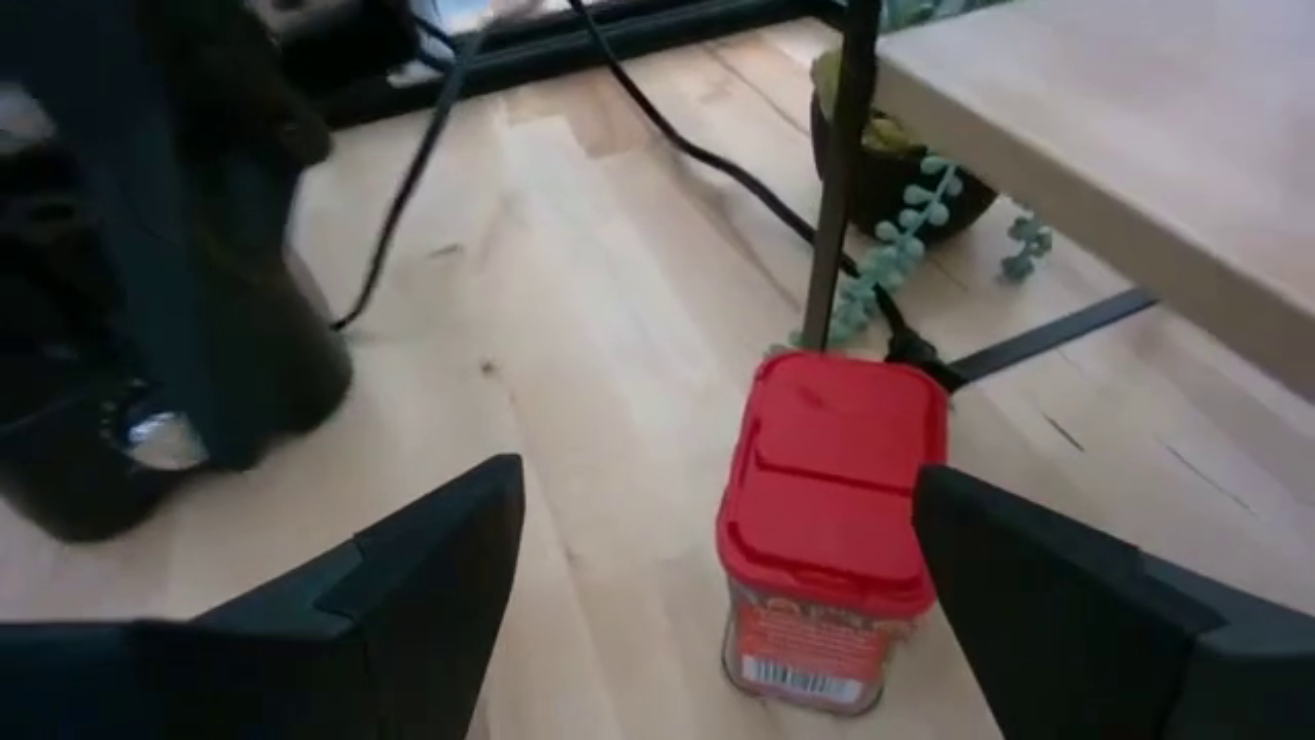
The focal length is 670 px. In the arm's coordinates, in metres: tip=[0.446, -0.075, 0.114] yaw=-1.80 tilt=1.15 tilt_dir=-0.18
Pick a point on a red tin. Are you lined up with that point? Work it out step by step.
Red tin: pixel (827, 523)
Going straight down, the gripper lands at: (741, 723)
Gap right in the image ≈ 0.022 m
Gap up in the image ≈ 0.013 m
Image right, in the arm's axes = (cos(yaw), sin(yaw)) = (cos(-1.80), sin(-1.80)) = (-0.227, -0.974)
Image up, in the arm's axes = (-sin(yaw), cos(yaw)) = (0.974, -0.227)
Move = gap right * image right + gap up * image up = 0.022 * (-0.227, -0.974) + 0.013 * (0.974, -0.227) = (0.008, -0.024) m
Goal = tip + move = (0.446, -0.075) + (0.008, -0.024) = (0.454, -0.099) m
Distance to move = sqrt(0.008^2 + (-0.024)^2) = 0.025 m
Lined up (within 0.02 m)? 0.025 >= 0.02, so no
